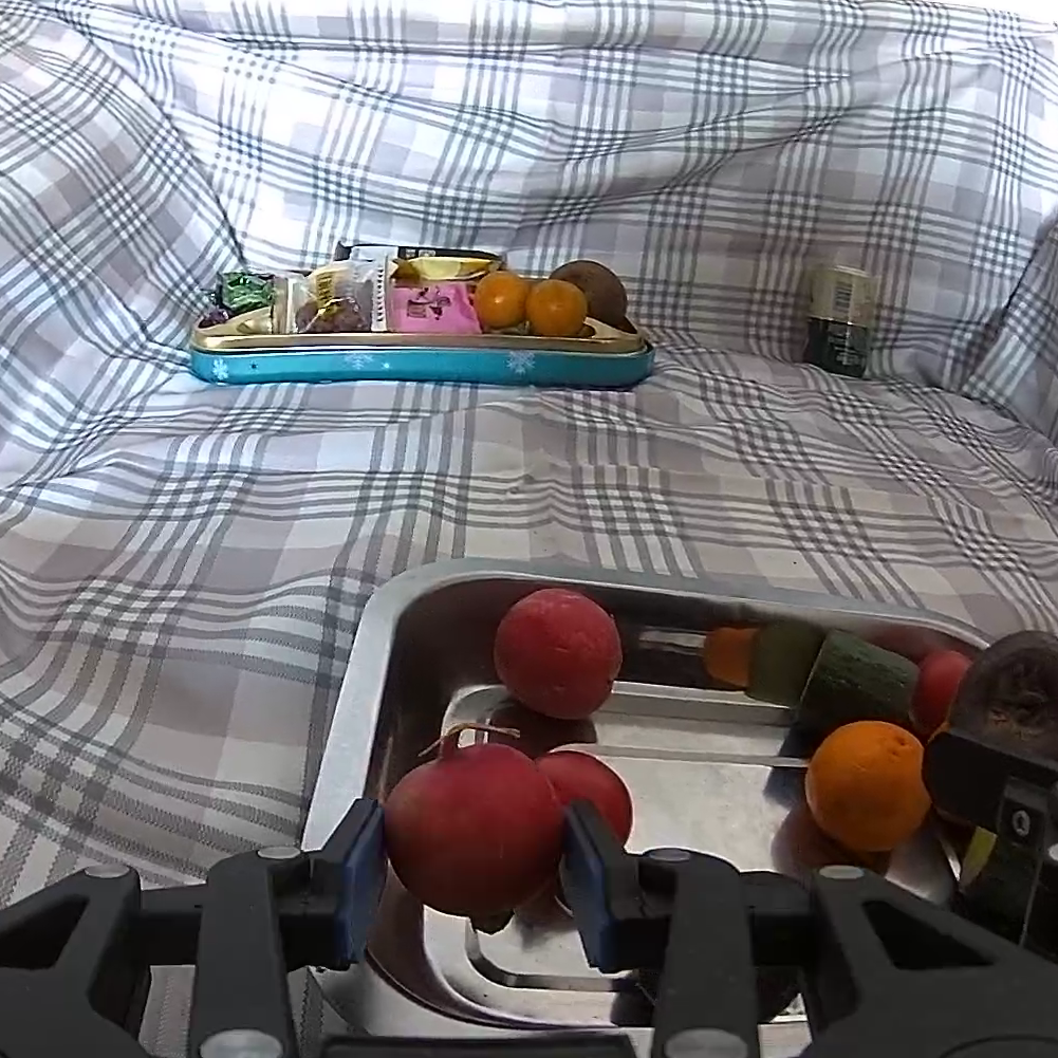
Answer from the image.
Does the width of the red fruit at pixel x=554, y=644 exceed 2 cm? Return a boolean.
true
distance from camera to the red fruit at pixel x=554, y=644?
about 24.1 cm
Distance of the teal tin at pixel x=231, y=352 relative to the red fruit at pixel x=554, y=644?
about 31.8 cm
Depth reading at the steel tray at pixel x=701, y=763?
about 24.4 cm
